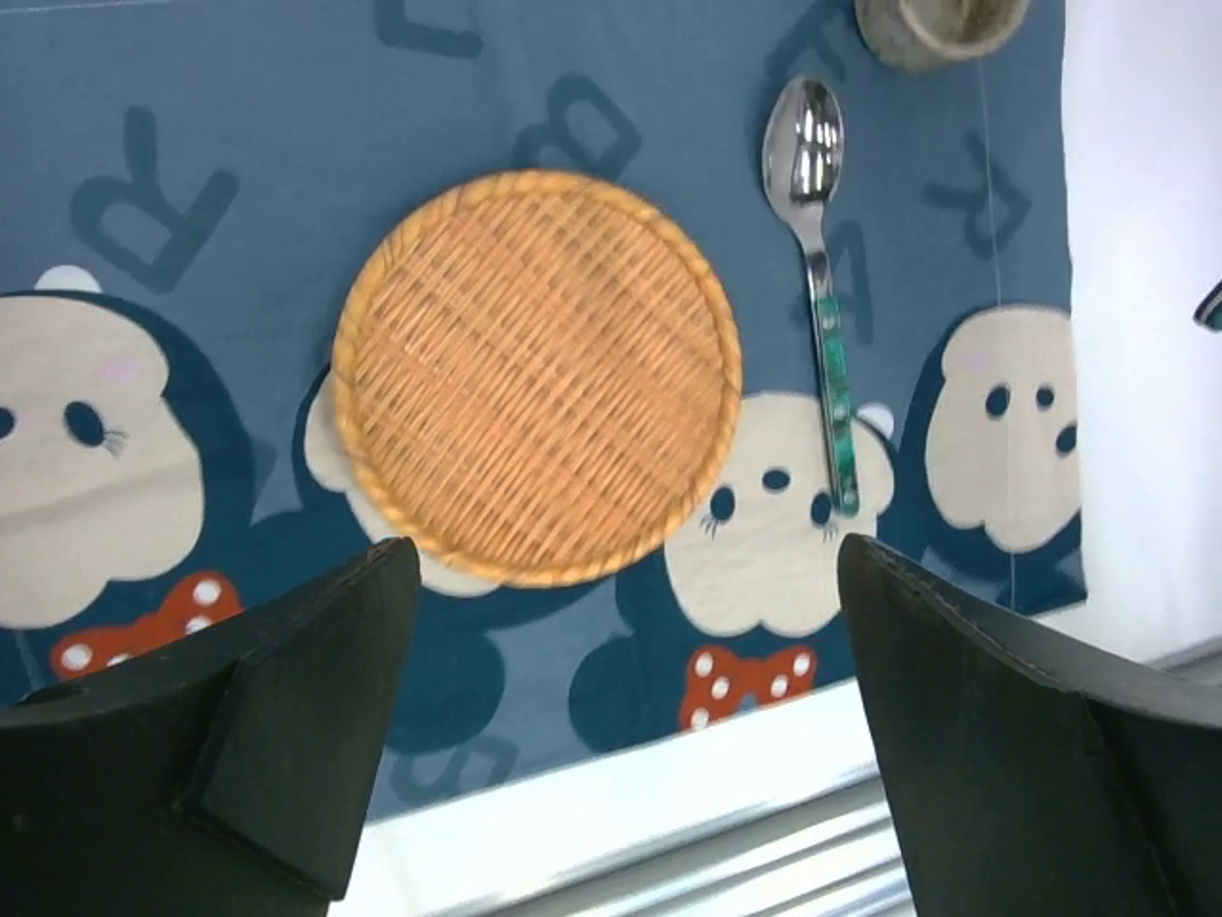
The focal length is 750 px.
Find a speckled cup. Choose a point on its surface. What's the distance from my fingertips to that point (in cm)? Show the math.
Where the fingertips would meet: at (626, 556), depth ≈ 14.9 cm
Speckled cup: at (913, 37), depth ≈ 32.7 cm
Ahead = object depth - fingertip depth = 32.7 - 14.9 = 17.8 cm
Right of the fingertips ≈ 12.9 cm
Down from the fingertips ≈ -20.6 cm
Distance = √(ahead² + right² + down²) = √(17.8² + 12.9² + (-20.6)²) = 30.1 cm
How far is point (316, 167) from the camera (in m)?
0.30
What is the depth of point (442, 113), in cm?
30.8
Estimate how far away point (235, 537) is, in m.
0.32
